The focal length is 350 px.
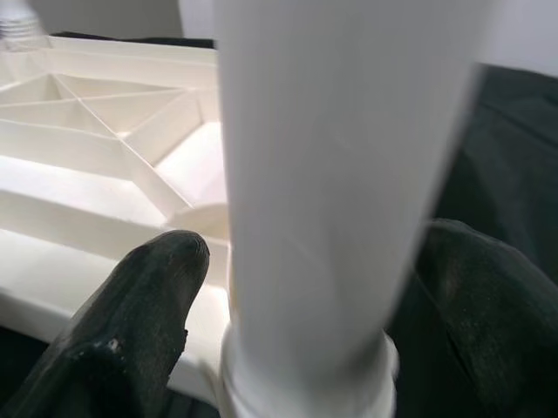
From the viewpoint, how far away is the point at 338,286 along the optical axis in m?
0.062

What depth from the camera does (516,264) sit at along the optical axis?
0.069 metres

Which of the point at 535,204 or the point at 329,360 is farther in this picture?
the point at 535,204

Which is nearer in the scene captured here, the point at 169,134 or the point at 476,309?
the point at 476,309

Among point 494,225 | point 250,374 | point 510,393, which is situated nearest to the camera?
point 510,393

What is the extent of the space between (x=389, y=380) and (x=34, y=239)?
20.0 centimetres

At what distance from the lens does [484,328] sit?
0.068 metres

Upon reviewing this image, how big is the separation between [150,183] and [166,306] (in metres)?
0.184

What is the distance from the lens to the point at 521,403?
0.059 m

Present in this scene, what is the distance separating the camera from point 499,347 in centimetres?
6.4

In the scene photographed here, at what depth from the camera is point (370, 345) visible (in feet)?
0.253

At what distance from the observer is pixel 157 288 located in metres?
0.068

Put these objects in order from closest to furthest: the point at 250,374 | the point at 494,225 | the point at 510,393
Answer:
the point at 510,393
the point at 250,374
the point at 494,225

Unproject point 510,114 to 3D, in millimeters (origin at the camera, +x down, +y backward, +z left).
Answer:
(-96, -385, -254)

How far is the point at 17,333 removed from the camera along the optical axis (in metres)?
0.157

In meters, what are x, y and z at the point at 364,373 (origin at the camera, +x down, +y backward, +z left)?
(0.039, -0.081, -0.020)

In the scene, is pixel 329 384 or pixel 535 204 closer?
pixel 329 384

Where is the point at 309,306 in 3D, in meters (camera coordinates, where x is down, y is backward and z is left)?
(0.020, -0.066, -0.006)

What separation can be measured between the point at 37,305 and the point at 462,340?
0.509 feet

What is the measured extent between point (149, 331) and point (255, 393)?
0.111 ft

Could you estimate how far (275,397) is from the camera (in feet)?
0.263
